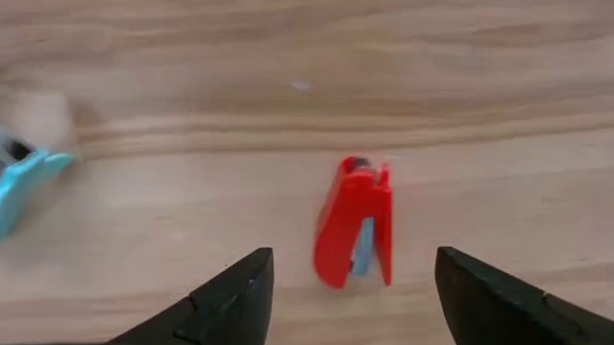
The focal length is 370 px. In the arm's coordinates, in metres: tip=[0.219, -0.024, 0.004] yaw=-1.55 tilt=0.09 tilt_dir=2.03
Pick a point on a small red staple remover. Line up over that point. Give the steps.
Small red staple remover: at (353, 237)
Going straight down, the gripper lands at: (359, 237)
Gap right in the image ≈ -0.002 m
Gap up in the image ≈ 0.000 m
Image right, in the arm's axes = (cos(yaw), sin(yaw)) = (cos(-1.55), sin(-1.55)) = (0.021, -1.000)
Image up, in the arm's axes = (-sin(yaw), cos(yaw)) = (1.000, 0.021)
Move = gap right * image right + gap up * image up = -0.002 * (0.021, -1.000) + 0.000 * (1.000, 0.021) = (0.000, 0.002) m
Target = tip + move = (0.219, -0.024) + (0.000, 0.002) = (0.219, -0.022) m
Distance to move = sqrt(0.000^2 + 0.002^2) = 0.002 m
Already lined up (within 0.02 m)? 0.002 < 0.02, so yes
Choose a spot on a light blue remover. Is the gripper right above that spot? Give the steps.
Light blue remover: at (2, 198)
Going straight down, the gripper lands at: (359, 237)
Gap right in the image ≈ -0.103 m
Gap up in the image ≈ 0.018 m
Image right, in the arm's axes = (cos(yaw), sin(yaw)) = (cos(-1.55), sin(-1.55)) = (0.021, -1.000)
Image up, in the arm's axes = (-sin(yaw), cos(yaw)) = (1.000, 0.021)
Move = gap right * image right + gap up * image up = -0.103 * (0.021, -1.000) + 0.018 * (1.000, 0.021) = (0.016, 0.103) m
Target = tip + move = (0.219, -0.024) + (0.016, 0.103) = (0.235, 0.079) m
Distance to move = sqrt(0.016^2 + 0.103^2) = 0.104 m
Lined up (within 0.02 m)? 0.104 >= 0.02, so no
